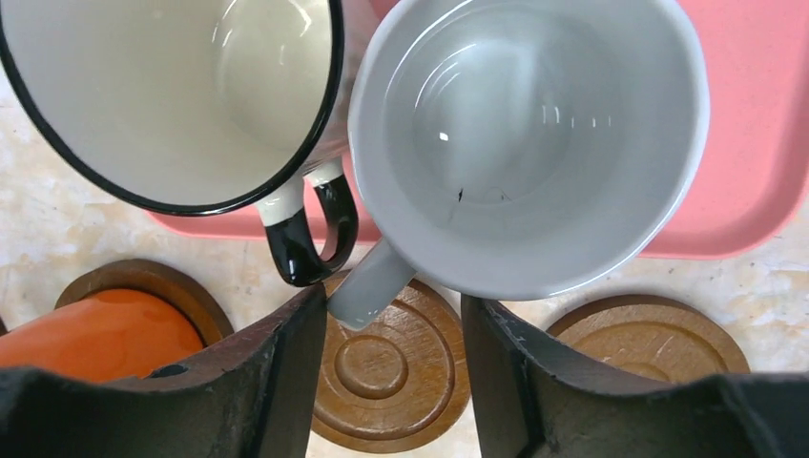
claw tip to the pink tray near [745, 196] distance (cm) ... 16.5
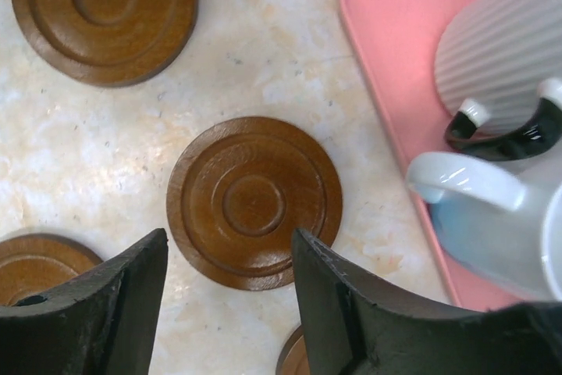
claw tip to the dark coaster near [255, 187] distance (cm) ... 6.9
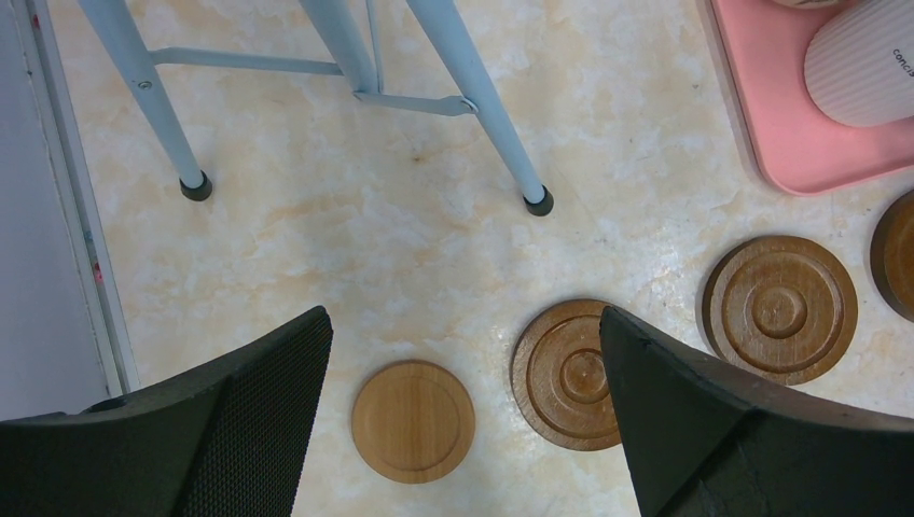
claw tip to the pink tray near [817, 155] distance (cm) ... 34.0
